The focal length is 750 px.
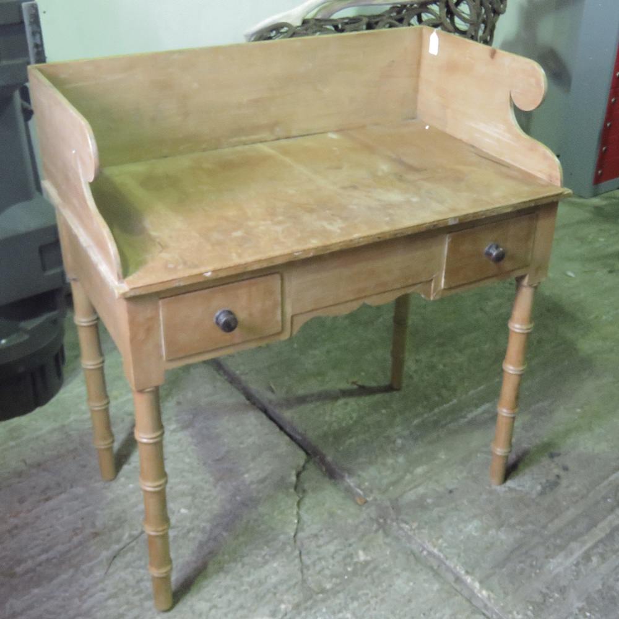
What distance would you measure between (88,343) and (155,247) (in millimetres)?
570

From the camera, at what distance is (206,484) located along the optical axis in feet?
6.52

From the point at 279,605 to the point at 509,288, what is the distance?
1782mm

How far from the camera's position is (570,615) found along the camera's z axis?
1634 millimetres

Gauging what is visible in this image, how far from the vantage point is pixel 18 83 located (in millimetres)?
1999

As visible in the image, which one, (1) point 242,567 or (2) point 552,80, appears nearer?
(1) point 242,567

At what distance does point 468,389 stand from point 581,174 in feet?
6.97

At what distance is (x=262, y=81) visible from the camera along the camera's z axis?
69.6 inches

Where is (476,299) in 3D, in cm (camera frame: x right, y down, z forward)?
(65, -4, 292)

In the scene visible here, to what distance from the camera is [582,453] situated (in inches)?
83.2

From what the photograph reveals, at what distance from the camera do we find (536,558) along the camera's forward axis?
1774 mm

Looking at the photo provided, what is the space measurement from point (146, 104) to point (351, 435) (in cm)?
107

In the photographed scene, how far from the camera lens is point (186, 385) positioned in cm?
238

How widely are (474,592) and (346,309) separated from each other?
0.72 meters

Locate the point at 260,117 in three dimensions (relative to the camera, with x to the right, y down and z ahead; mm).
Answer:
(-118, -458, 1803)

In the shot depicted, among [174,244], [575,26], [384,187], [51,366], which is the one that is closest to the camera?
[174,244]

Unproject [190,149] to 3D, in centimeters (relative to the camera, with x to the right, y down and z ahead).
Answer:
(-28, -37, 175)

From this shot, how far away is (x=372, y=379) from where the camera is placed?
7.91ft

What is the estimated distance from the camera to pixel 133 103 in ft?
5.35

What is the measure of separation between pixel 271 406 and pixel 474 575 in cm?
81

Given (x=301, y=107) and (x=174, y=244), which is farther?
(x=301, y=107)

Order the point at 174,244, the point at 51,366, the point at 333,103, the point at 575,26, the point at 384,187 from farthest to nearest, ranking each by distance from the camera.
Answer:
the point at 575,26 > the point at 51,366 > the point at 333,103 > the point at 384,187 > the point at 174,244

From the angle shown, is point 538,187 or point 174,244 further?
point 538,187
